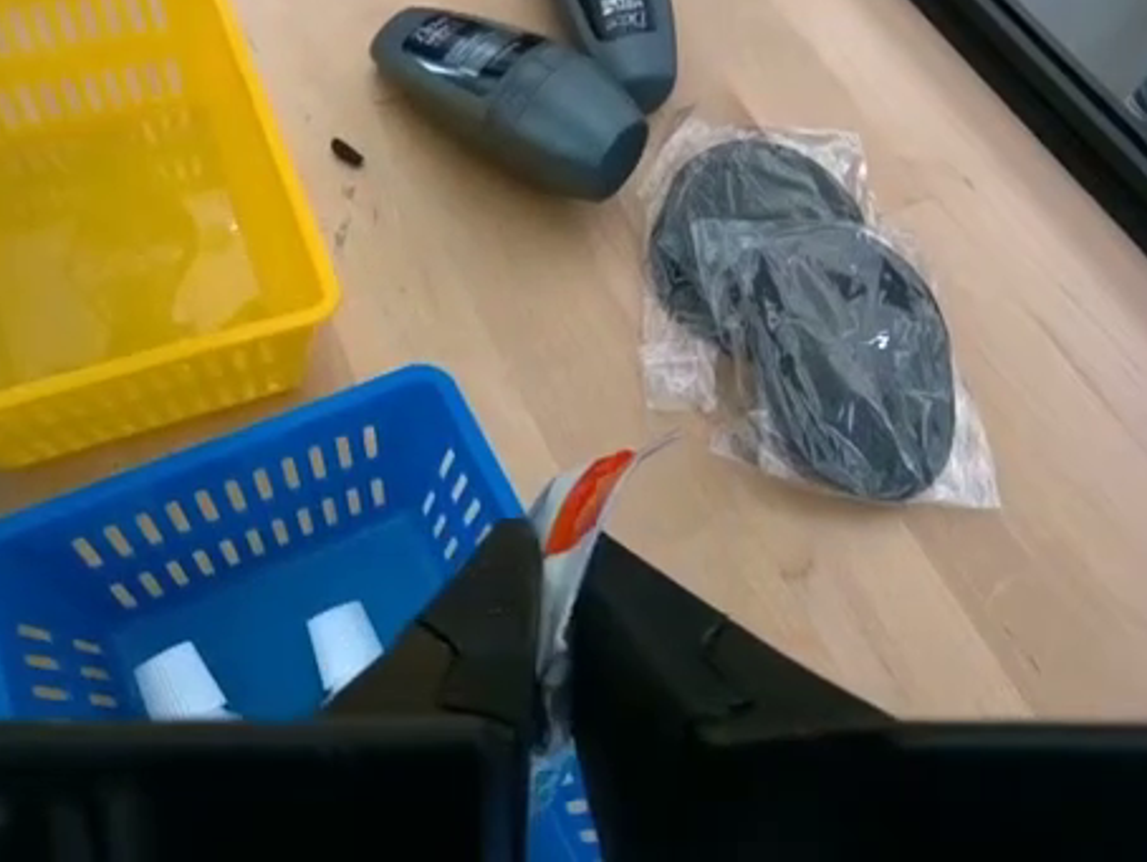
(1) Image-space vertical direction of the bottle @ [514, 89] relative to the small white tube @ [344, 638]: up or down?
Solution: up
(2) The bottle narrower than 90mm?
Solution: yes
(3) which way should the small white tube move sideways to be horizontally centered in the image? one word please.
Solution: right
